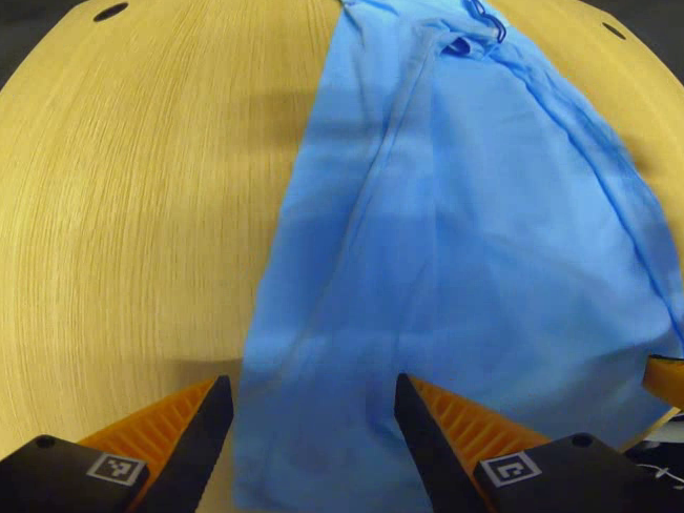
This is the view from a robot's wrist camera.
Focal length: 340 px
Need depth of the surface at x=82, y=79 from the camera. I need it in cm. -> The depth is 20.1 centimeters.
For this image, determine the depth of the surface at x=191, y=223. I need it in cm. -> The depth is 17.4 centimeters.
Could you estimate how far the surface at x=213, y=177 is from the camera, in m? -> I'd estimate 0.181 meters.
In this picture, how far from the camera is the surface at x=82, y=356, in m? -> I'd estimate 0.150 meters.
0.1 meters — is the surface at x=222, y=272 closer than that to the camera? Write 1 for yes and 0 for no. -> 0
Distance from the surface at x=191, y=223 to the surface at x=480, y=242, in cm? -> They're about 16.5 centimeters apart.
